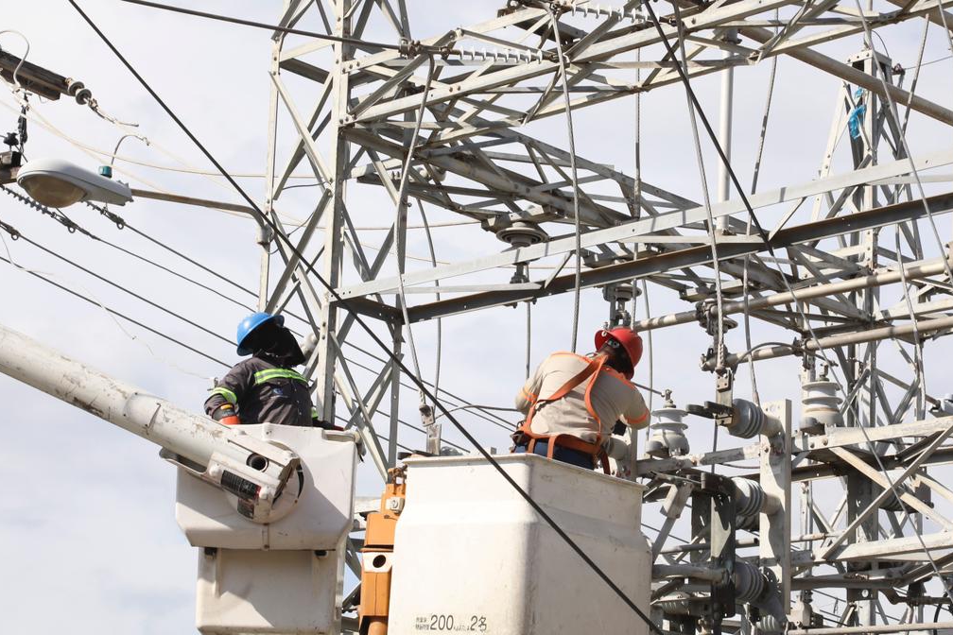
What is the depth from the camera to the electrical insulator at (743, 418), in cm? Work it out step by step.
Edge pixels: (751, 401), (742, 438)
Physical span parallel to the image plane ≈ 28.3 cm
Span in the image = √((751 − 742)² + (438 − 401)²) = 38 px
Focal length ≈ 1730 px
Distance = focal length × physical span / span in the image = 1730 × 28.3 / 38 = 1288.4 cm
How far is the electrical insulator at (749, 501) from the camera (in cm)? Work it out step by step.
Edge pixels: (748, 478), (753, 531)
Physical span parallel to the image plane ≈ 39.2 cm
Span in the image = √((753 − 748)² + (531 − 478)²) = 53 px
Distance = focal length × physical span / span in the image = 1730 × 39.2 / 53 = 1279.5 cm
